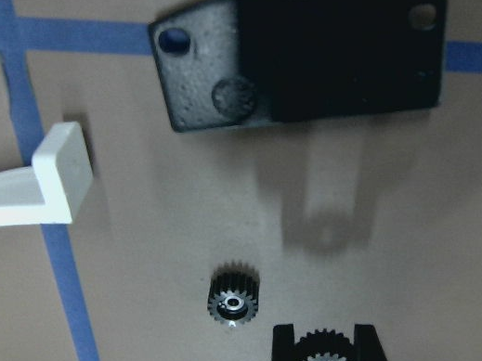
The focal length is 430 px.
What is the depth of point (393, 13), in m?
0.127
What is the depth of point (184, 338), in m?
0.204
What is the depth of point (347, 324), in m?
0.205
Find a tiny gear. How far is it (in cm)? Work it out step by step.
Position in the image: (233, 301)
Endpoints: (233, 264), (233, 326)
Size in the image = 326 - 264 = 62 px
True size ~ 2.7 cm
Distance from the camera = focal length * true size / size in the image = 430 * 2.7 / 62 = 18.7 cm
